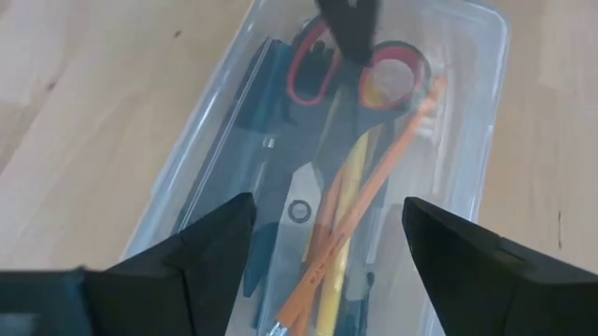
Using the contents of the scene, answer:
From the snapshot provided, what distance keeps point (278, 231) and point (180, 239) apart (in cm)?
7.2

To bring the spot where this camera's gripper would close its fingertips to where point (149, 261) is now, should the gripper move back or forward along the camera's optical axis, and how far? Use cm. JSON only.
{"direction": "back", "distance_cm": 4.7}

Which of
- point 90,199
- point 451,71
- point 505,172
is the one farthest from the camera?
point 451,71

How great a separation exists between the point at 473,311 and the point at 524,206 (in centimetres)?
10.9

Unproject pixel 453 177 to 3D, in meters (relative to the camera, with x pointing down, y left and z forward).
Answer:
(0.005, -0.082, 0.161)

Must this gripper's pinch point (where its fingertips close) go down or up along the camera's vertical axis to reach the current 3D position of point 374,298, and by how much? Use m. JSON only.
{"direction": "down", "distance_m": 0.043}

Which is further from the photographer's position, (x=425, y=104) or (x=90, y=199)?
(x=425, y=104)

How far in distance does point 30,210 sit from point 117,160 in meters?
0.040

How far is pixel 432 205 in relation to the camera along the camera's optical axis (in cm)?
9.8

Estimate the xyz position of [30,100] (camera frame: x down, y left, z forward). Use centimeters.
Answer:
(-3.1, 12.3, 13.7)

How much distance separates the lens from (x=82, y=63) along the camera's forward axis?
143 mm

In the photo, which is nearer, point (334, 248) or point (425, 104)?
point (334, 248)

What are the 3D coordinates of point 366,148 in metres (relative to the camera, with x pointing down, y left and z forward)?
(-0.010, -0.035, 0.159)

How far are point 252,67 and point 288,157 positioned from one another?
2.18 inches

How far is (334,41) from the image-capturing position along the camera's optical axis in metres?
0.178

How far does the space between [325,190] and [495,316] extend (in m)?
0.092

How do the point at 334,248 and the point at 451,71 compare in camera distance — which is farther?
the point at 451,71

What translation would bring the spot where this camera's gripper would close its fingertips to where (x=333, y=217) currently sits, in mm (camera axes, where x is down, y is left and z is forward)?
(5, -6, 38)

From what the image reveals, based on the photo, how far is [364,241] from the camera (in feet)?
0.485

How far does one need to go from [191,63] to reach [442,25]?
0.150m

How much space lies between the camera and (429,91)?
17.4 centimetres

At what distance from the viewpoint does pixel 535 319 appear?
0.182 feet

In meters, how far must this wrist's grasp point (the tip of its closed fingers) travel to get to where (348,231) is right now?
0.042

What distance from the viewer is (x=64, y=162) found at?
13.3 cm

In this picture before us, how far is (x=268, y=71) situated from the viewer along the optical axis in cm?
16.9

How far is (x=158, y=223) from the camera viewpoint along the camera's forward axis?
135 mm

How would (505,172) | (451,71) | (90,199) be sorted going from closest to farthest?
(90,199) → (505,172) → (451,71)
